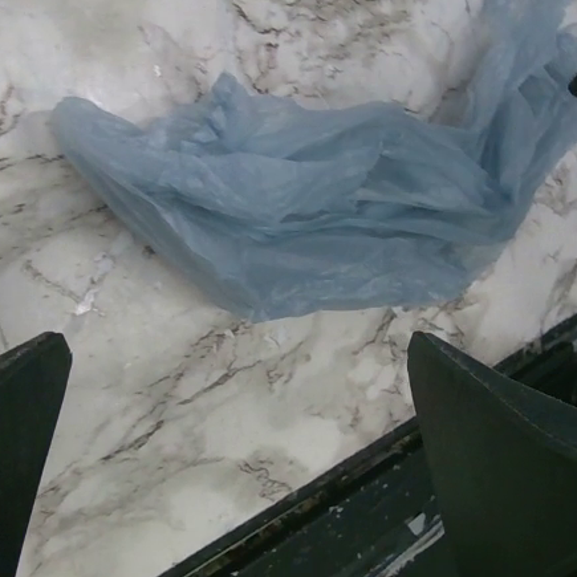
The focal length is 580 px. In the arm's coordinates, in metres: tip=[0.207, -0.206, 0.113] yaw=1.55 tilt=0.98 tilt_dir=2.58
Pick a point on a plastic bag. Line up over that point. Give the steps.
Plastic bag: pixel (350, 208)
Where the gripper would land: (88, 304)
Gap right in the image ≈ 0.112 m
Gap up in the image ≈ 0.039 m
Image right, in the arm's axes = (cos(yaw), sin(yaw)) = (cos(1.55), sin(1.55)) = (0.021, 1.000)
Image up, in the arm's axes = (-sin(yaw), cos(yaw)) = (-1.000, 0.021)
Move = gap right × image right + gap up × image up = 0.112 × (0.021, 1.000) + 0.039 × (-1.000, 0.021) = (-0.037, 0.113) m
New position = tip + move = (0.207, -0.206) + (-0.037, 0.113) = (0.170, -0.093) m
Length of the move = √((-0.037)² + 0.113²) = 0.119 m
Lined up already (within 0.02 m)? 0.119 ≥ 0.02, so no
